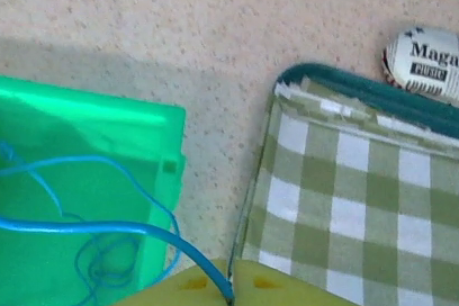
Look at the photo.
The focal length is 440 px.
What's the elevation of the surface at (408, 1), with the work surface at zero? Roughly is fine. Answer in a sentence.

Measured up from the work surface, the surface at (408, 1) is at 0 millimeters.

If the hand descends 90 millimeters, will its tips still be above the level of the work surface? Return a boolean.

true

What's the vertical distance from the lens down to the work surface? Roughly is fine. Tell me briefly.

The camera is 288 millimeters above the work surface.

